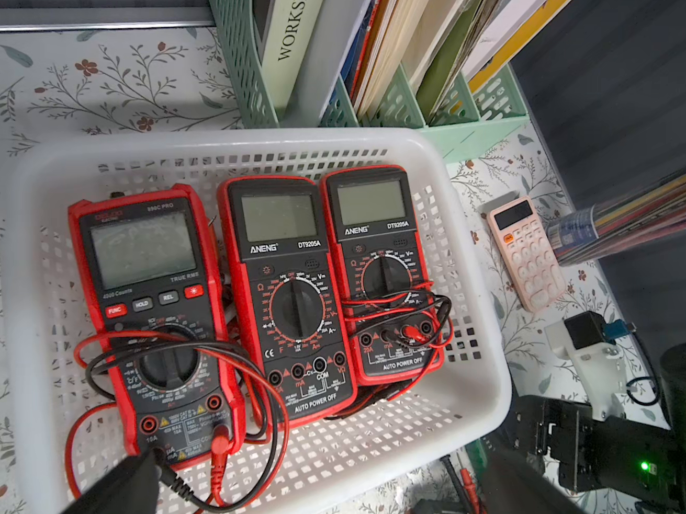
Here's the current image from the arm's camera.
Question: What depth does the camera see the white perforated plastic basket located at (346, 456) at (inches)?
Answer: 10.6 inches

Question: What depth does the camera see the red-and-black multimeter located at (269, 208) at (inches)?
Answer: 11.1 inches

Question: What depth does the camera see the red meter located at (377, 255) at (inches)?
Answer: 12.6 inches

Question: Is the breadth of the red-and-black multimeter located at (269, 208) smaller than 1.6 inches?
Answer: nope

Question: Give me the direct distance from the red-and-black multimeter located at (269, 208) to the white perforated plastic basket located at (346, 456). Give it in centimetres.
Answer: 19.0 centimetres

